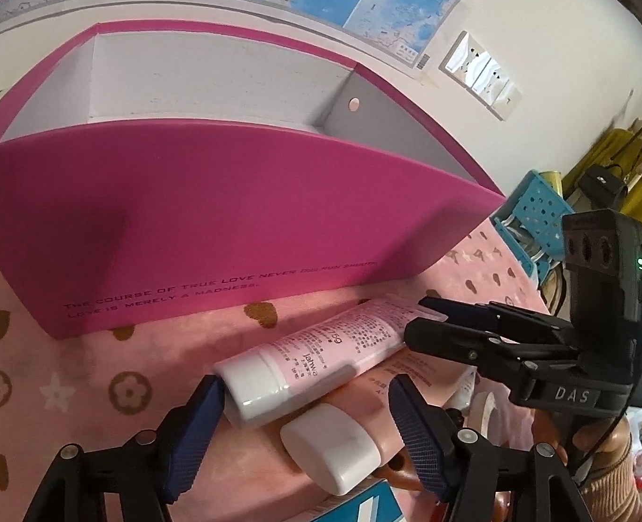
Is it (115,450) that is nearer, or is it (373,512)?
(115,450)

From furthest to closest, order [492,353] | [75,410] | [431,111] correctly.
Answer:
[431,111] > [492,353] > [75,410]

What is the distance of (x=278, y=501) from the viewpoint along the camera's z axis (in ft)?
0.309

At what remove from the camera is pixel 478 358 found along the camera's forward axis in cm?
12.2

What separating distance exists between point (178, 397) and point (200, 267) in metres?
0.060

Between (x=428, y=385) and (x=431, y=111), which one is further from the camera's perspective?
(x=431, y=111)

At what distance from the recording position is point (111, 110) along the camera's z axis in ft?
0.674

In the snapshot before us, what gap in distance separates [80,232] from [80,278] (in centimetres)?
2.4

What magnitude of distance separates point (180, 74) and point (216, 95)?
0.049 metres

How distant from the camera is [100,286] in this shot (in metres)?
0.087

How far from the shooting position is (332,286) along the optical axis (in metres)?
0.188

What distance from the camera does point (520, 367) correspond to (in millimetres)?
98

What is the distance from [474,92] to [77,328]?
60.2cm

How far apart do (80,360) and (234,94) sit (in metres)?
0.285

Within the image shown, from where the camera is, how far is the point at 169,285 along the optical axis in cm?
10.9

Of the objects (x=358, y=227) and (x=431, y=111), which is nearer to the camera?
(x=358, y=227)

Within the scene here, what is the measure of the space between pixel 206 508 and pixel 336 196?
0.139m

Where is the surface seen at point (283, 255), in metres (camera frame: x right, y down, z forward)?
(-0.017, -0.002, 0.131)

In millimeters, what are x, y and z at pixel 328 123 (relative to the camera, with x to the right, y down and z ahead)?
(11, -180, 348)

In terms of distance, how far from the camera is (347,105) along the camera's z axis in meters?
0.318

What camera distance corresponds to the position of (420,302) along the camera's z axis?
19.5 centimetres

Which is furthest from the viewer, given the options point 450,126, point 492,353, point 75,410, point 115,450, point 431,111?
point 450,126

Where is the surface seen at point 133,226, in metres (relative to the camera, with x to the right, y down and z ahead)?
(-0.058, -0.013, 0.076)
